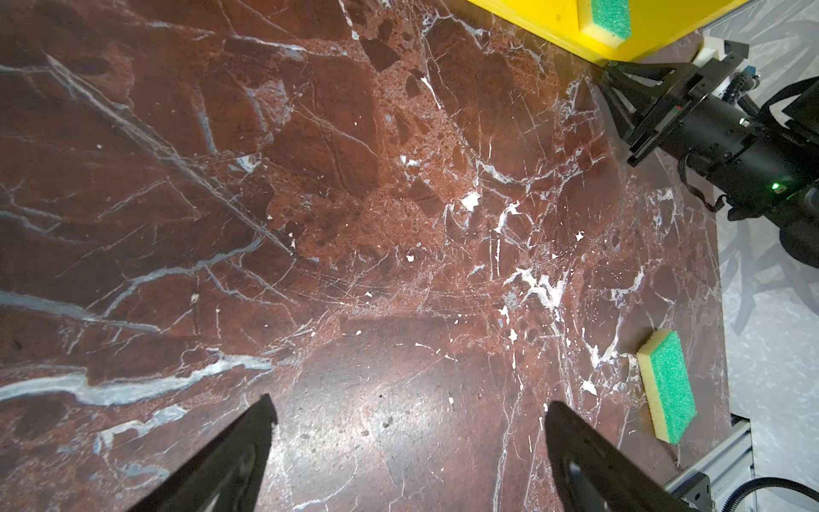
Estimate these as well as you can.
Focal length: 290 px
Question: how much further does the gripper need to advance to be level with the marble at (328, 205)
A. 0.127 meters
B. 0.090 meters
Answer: A

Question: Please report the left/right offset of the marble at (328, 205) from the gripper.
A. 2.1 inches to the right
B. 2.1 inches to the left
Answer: B

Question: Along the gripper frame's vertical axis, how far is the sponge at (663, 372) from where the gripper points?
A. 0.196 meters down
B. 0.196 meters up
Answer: A

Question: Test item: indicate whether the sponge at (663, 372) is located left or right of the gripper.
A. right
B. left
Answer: A

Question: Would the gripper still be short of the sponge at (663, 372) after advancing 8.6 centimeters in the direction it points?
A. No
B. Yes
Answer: B

